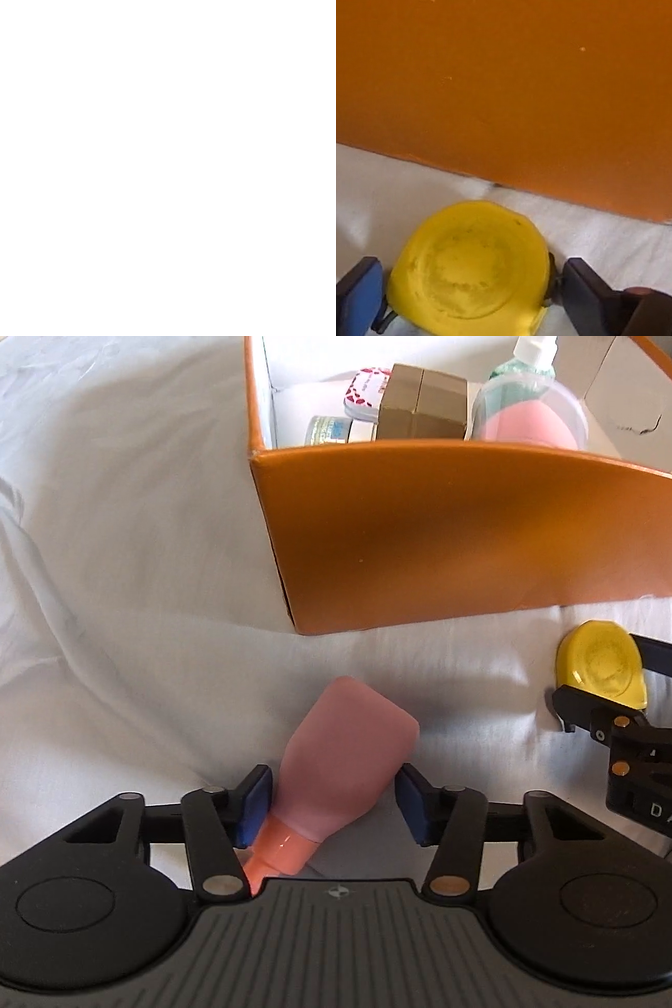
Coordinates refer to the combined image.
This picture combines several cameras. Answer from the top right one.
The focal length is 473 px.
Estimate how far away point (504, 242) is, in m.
0.130
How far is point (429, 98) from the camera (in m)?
0.147
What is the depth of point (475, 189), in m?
0.181
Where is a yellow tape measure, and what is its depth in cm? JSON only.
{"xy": [475, 279], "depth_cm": 12.6}
